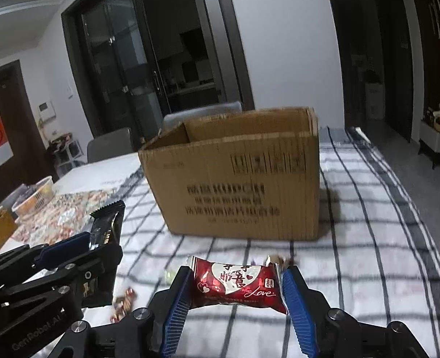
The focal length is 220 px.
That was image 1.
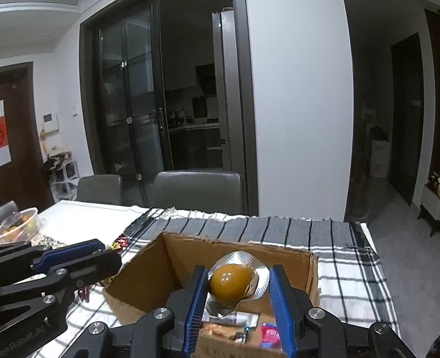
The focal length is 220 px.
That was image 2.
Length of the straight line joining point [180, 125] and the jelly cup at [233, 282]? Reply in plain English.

Estimated: 386.3cm.

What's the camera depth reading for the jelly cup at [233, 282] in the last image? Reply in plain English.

10.7cm from the camera.

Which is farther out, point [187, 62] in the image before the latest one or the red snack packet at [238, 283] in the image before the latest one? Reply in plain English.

Point [187, 62] in the image before the latest one, by depth.

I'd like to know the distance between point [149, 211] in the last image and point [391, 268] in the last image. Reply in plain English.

Around 161.2cm, point to point.

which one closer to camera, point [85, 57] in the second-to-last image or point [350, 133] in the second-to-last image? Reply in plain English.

Pretty sure it's point [350, 133] in the second-to-last image.

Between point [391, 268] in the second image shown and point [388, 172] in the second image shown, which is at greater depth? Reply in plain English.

Point [388, 172] in the second image shown sits farther back.

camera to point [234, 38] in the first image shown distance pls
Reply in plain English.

I'd estimate 123.8cm.

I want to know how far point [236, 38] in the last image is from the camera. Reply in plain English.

124.2cm, roughly.

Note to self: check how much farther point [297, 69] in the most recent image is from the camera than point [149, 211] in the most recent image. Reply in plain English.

35.6cm more distance.

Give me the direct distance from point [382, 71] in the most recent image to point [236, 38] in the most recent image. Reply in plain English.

approx 269.7cm

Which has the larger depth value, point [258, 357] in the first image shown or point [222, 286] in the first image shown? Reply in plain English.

That's point [258, 357] in the first image shown.

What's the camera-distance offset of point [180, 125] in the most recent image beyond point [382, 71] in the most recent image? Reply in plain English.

It's 135.1cm farther away.

